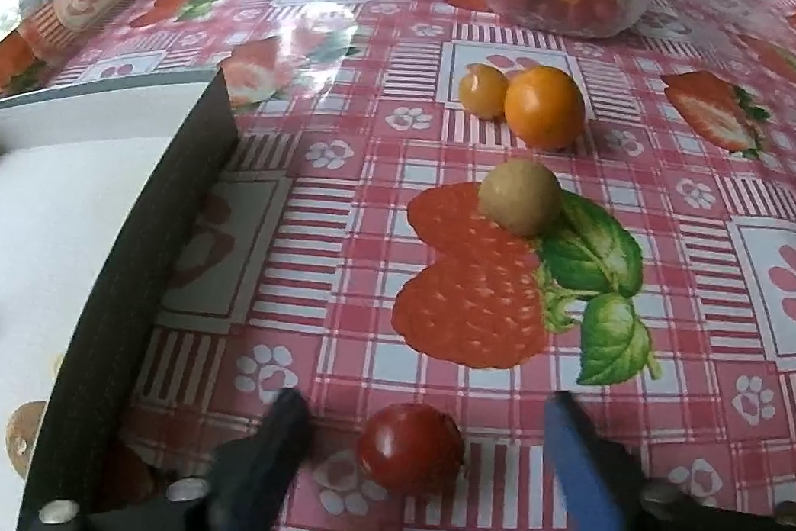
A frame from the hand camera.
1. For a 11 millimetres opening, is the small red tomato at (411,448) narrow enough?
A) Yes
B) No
B
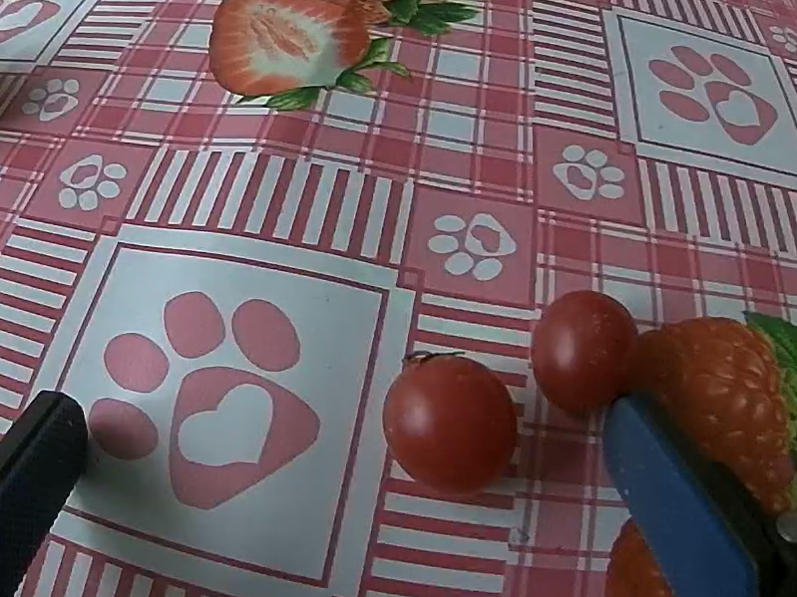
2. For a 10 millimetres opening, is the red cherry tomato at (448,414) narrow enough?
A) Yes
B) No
B
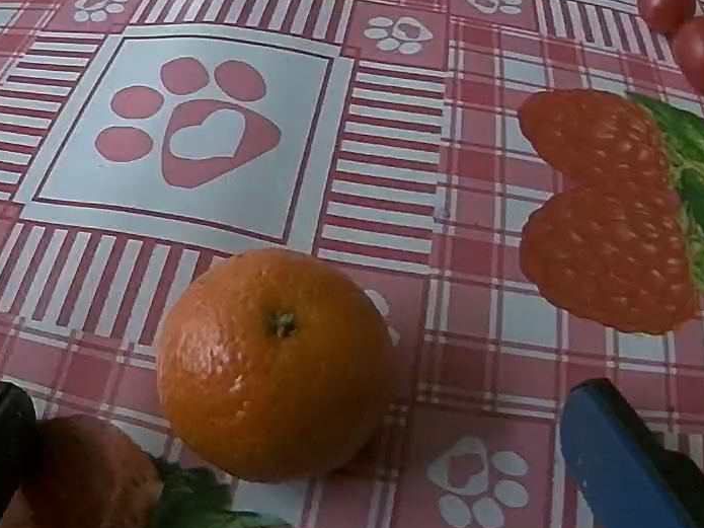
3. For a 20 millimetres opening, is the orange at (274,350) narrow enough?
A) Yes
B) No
B
